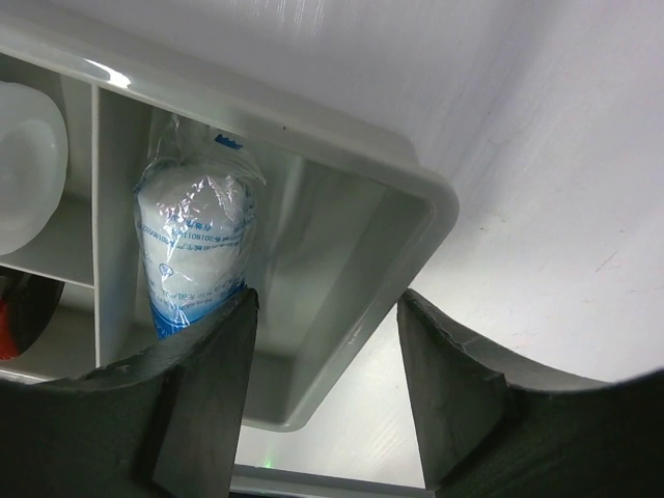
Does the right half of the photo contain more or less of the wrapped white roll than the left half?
less

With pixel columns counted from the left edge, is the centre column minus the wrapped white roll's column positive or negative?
positive

